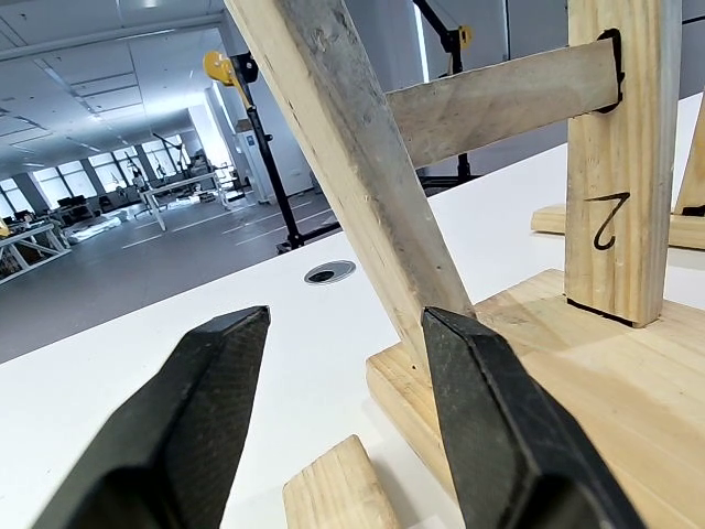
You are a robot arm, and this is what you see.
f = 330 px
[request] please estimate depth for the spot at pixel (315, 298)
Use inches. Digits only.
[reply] 12.6
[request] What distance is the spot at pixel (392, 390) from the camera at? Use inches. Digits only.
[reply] 5.9
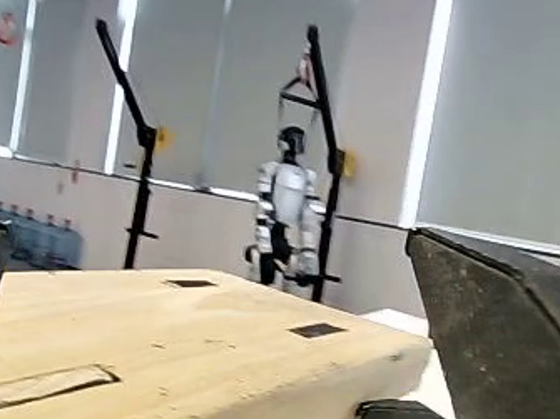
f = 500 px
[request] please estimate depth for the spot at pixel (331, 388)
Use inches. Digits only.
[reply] 8.3
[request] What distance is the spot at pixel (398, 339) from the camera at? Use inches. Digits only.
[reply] 10.3
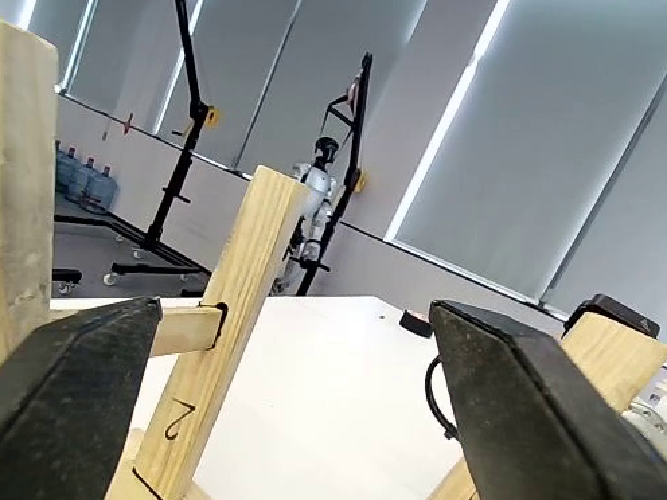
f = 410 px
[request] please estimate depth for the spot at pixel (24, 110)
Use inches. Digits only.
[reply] 3.6
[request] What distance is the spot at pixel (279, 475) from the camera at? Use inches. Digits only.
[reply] 13.0
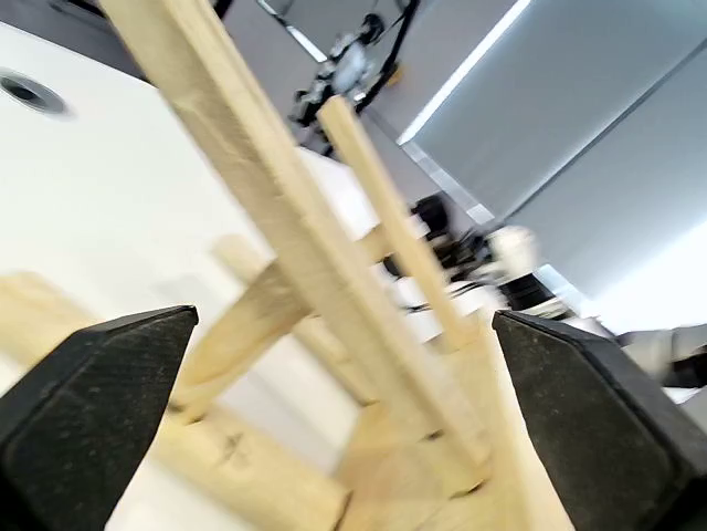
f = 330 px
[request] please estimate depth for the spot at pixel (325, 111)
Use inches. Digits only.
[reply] 10.9
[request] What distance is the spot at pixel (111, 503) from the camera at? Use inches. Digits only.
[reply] 2.6
